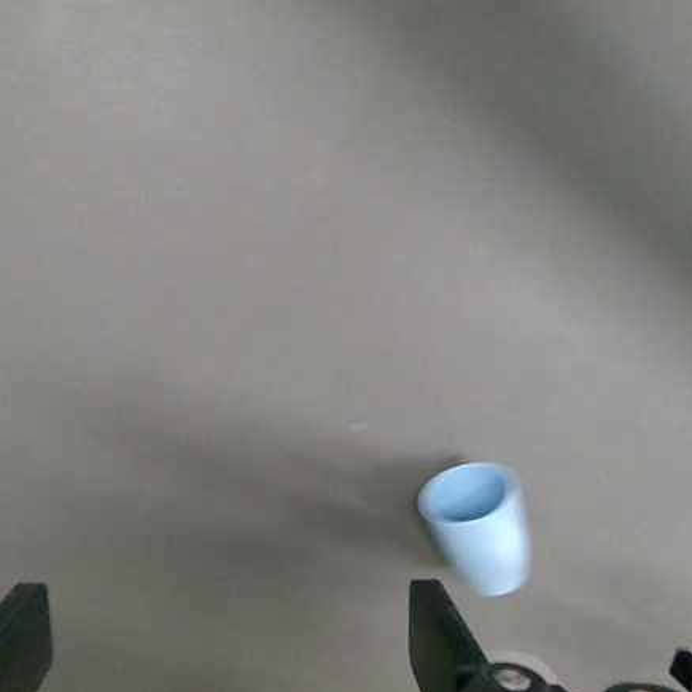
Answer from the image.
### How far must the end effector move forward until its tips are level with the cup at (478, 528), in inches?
Approx. 13.5 inches.

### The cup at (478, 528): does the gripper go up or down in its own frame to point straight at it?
Down.

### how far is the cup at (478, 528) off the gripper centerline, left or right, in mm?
Right 183 millimeters.

